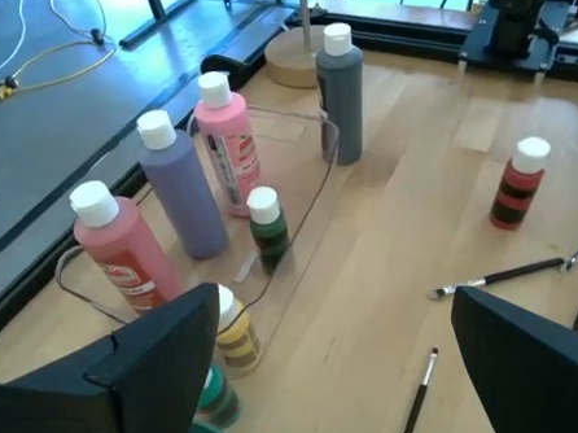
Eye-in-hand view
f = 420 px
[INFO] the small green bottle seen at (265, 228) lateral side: left
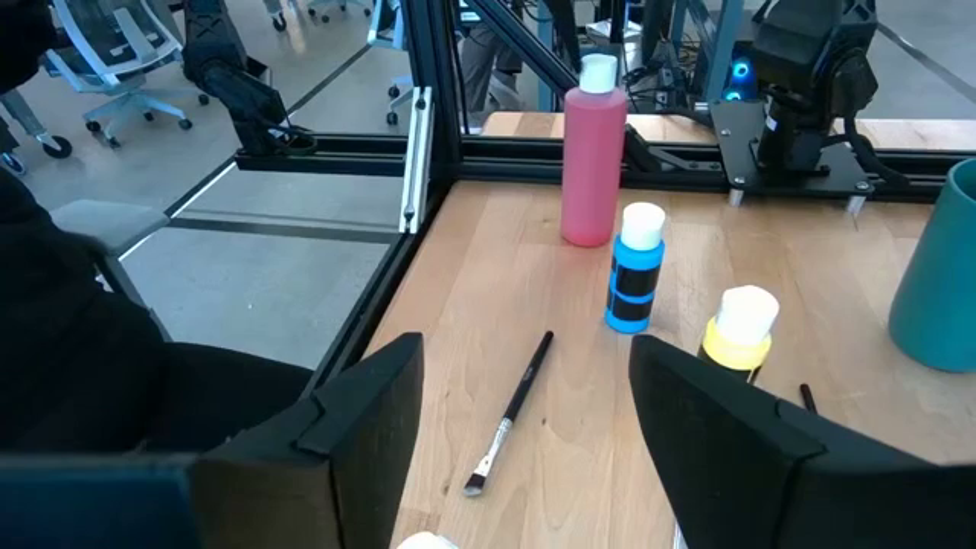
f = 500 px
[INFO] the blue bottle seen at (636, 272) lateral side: right
